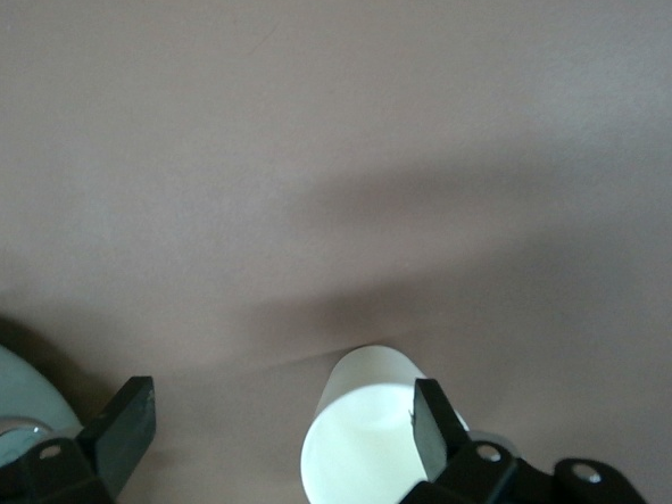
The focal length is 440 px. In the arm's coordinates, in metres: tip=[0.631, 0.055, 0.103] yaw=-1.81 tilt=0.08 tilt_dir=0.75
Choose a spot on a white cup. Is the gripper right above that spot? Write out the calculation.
White cup: pixel (384, 464)
Spot straight below the gripper: (307, 328)
Error right in the image ≈ 0.045 m
Error up in the image ≈ -0.069 m
Image right, in the arm's axes = (cos(yaw), sin(yaw)) = (cos(-1.81), sin(-1.81)) = (-0.237, -0.972)
Image up, in the arm's axes = (-sin(yaw), cos(yaw)) = (0.972, -0.237)
Move = error right × image right + error up × image up = 0.045 × (-0.237, -0.972) + (-0.069) × (0.972, -0.237) = (-0.078, -0.027) m
Goal = tip + move = (0.631, 0.055) + (-0.078, -0.027) = (0.553, 0.028) m
Distance to move = √((-0.078)² + (-0.027)²) = 0.083 m
Lined up (within 0.02 m)? 0.083 ≥ 0.02, so no
